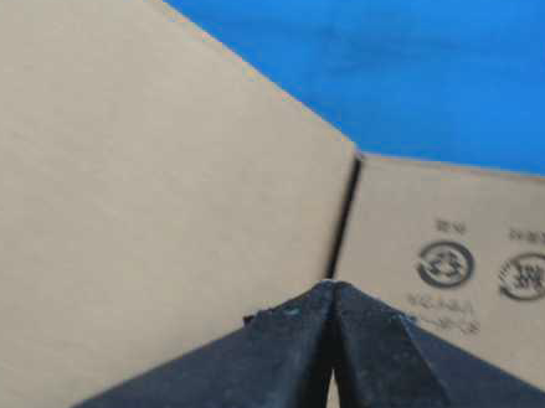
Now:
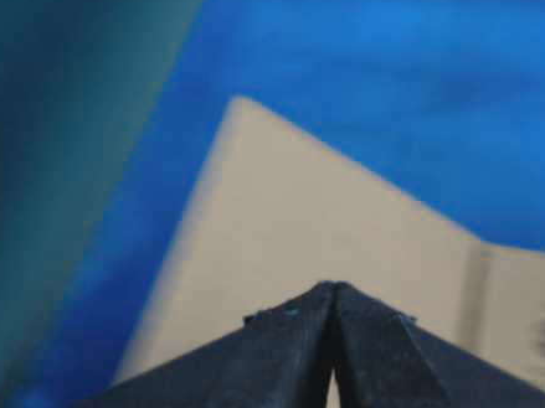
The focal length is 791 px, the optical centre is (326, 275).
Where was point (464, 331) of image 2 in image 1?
[328, 256]
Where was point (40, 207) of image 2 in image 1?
out of view
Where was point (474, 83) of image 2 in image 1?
[378, 52]
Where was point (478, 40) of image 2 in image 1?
[383, 10]
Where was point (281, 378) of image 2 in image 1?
on the gripper
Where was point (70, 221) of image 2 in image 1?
out of view
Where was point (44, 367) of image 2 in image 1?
out of view
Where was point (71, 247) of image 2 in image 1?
out of view
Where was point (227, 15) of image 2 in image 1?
out of view
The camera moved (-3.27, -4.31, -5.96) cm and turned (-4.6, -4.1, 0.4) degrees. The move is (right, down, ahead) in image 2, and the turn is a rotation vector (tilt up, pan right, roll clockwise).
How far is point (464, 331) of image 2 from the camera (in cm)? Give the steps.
In image 1: (328, 256)
Lens distortion: small
Without the rotation = (328, 256) rotated by (4.6, 4.1, -0.4) degrees = (385, 192)
Shift in y = 192 - 331 = -139 px
Pixels from centre = 192 - 275 = -83 px
Depth = (focal length × move down - pixels from centre × move ahead) / shift = (791 × (-4.31) - (-83) × (-5.96)) / (-139) = (-3409.21 - 494.68) / (-139) = -3903.89 / (-139) = 28.1 cm
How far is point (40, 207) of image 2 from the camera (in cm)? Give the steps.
In image 1: out of view, so can't triangulate
Estimated depth ≈ 43.2 cm
